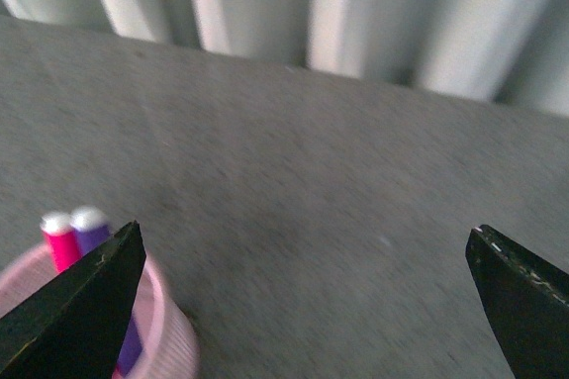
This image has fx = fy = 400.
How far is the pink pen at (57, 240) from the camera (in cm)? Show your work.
Actual size ≈ 1.4 cm
Edges: (48, 244), (74, 235)
Size in pixels = √((74 − 48)² + (244 − 235)²) = 28 px
Distance = focal length × actual size ÷ size in pixels = 400 × 1.4 ÷ 28 = 20.0 cm
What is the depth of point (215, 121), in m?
0.389
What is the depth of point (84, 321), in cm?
7.5
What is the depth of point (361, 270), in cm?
29.0
